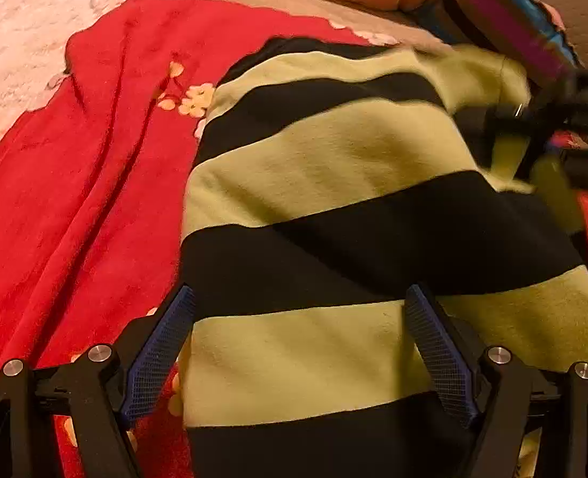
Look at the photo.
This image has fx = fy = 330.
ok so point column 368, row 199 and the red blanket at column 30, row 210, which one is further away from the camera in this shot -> That would be the red blanket at column 30, row 210.
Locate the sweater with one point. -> column 352, row 270
